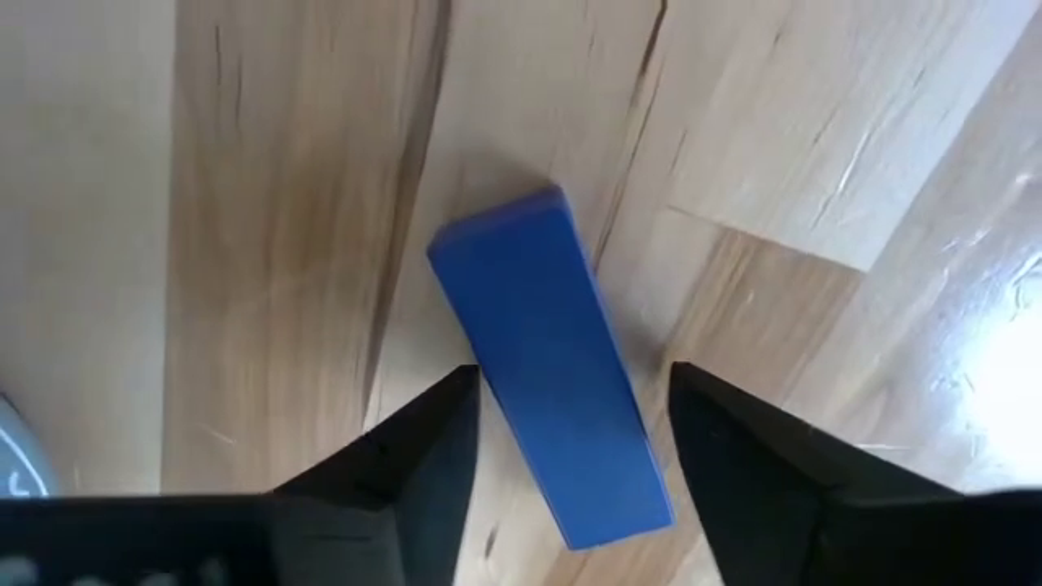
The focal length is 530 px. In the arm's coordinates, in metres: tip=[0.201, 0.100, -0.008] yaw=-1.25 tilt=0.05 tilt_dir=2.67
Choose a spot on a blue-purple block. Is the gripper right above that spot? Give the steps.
Blue-purple block: pixel (554, 367)
Where the gripper would land: (583, 384)
Gap right in the picture ≈ -0.006 m
Gap up in the picture ≈ 0.008 m
Picture right, in the arm's axes = (cos(yaw), sin(yaw)) = (cos(-1.25), sin(-1.25)) = (0.315, -0.949)
Picture up, in the arm's axes = (-sin(yaw), cos(yaw)) = (0.949, 0.315)
Move = gap right × picture right + gap up × picture up = -0.006 × (0.315, -0.949) + 0.008 × (0.949, 0.315) = (0.006, 0.008) m
Goal = tip + move = (0.201, 0.100) + (0.006, 0.008) = (0.207, 0.108) m
Distance to move = √(0.006² + 0.008²) = 0.010 m
Lined up (within 0.02 m)? 0.010 < 0.02, so yes
